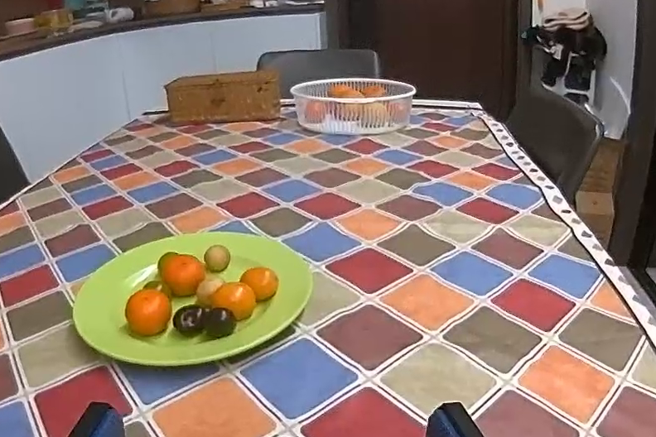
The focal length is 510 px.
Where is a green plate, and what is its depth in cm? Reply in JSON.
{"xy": [99, 305], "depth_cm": 46.2}
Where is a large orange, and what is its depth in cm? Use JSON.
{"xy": [182, 271], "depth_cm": 46.9}
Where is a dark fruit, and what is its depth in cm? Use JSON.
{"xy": [186, 320], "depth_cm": 41.8}
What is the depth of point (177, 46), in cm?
207.6
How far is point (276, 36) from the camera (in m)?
2.008
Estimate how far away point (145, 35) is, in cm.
206.2
